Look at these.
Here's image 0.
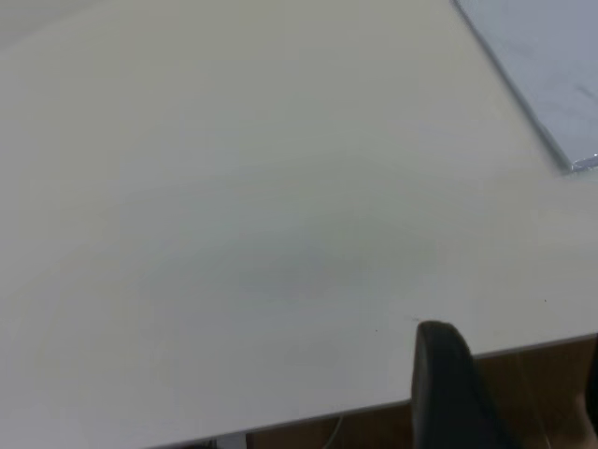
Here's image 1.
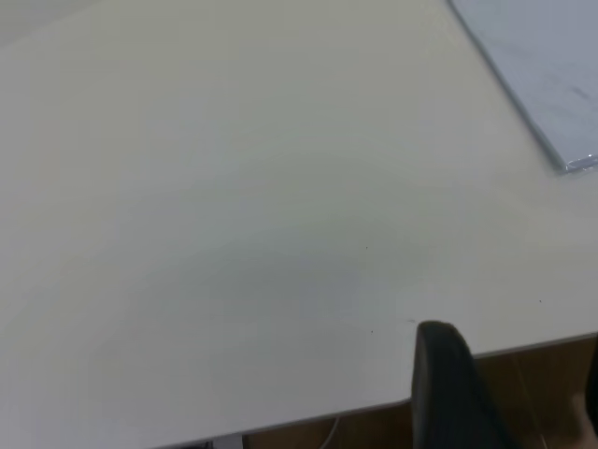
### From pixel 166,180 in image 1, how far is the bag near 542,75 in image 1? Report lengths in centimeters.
Somewhere around 37.7 cm.

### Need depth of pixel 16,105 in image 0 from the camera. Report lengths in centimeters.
It's roughly 59.5 cm from the lens.

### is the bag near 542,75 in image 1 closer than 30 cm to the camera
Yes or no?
No

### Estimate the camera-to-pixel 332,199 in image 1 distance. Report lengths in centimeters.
Maybe 52.5 cm.

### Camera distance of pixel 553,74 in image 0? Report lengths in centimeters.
About 56.0 cm.

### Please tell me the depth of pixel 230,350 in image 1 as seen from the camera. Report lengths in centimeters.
The camera is 47.4 cm from pixel 230,350 in image 1.

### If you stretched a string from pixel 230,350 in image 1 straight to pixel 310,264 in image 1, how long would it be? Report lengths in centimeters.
Roughly 10.1 cm in a straight line.

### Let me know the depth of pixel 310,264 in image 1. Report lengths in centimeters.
Around 50.1 cm.

